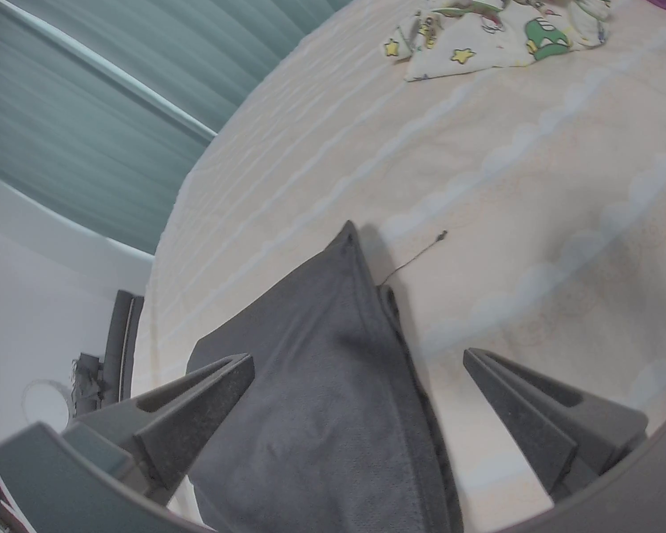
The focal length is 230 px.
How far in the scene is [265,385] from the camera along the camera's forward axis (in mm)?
165

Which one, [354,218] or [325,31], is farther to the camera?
[325,31]

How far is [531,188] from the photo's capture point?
10.0 centimetres

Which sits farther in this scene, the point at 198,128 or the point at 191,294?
the point at 198,128

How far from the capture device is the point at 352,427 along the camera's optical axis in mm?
120

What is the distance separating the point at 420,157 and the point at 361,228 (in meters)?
0.073

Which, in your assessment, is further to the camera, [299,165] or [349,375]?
[299,165]

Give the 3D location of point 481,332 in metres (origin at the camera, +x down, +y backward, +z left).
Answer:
(0.036, -0.104, -0.076)

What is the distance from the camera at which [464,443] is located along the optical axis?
9.1 cm

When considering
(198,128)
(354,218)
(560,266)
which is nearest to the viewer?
(560,266)

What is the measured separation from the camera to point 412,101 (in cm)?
18.0

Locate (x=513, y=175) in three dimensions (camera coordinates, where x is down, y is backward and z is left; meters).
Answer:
(-0.053, -0.109, -0.109)

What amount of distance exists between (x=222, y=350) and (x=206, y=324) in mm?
138

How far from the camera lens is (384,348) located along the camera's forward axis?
4.84 inches

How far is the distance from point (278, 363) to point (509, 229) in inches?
6.86

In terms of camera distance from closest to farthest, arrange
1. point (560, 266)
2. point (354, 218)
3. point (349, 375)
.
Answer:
point (560, 266)
point (349, 375)
point (354, 218)

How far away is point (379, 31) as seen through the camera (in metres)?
0.284

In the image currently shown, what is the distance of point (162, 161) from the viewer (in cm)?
134.3

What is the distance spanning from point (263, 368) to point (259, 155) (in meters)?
0.381

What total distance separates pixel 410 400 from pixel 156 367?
618 mm

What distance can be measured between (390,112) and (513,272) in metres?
0.191

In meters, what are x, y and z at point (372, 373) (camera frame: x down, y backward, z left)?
(0.060, -0.123, -0.021)

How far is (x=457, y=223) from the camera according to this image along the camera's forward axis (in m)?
0.127
